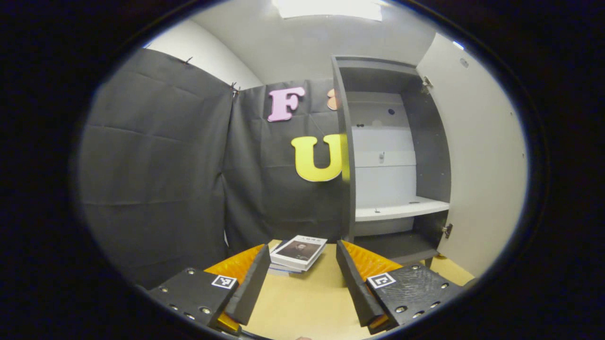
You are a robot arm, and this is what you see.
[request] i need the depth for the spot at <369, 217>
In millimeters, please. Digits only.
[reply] 370
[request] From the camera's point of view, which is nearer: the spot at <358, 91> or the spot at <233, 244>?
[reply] spot at <358, 91>
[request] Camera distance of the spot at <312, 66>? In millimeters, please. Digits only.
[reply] 1879
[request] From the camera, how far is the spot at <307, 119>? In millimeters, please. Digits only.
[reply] 1000
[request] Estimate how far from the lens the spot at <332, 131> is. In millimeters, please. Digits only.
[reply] 953
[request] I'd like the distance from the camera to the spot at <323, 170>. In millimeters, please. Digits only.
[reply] 929
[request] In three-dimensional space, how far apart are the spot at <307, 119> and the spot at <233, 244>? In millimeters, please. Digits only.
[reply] 1211
